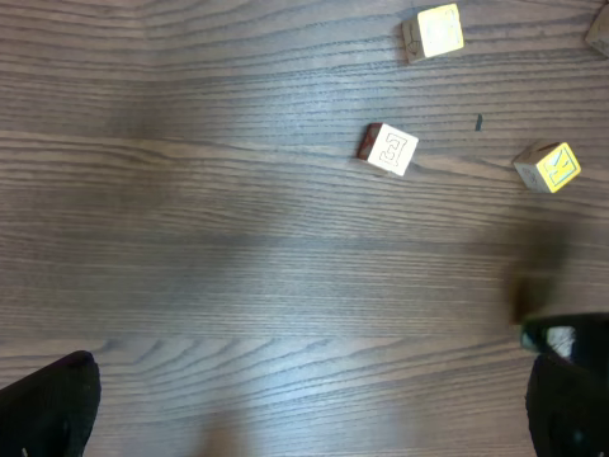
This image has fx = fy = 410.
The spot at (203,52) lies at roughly 295 millimetres from the camera.
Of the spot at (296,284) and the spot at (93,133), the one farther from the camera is the spot at (296,284).
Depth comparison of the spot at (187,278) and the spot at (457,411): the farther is the spot at (457,411).
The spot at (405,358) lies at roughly 379 millimetres from the camera.
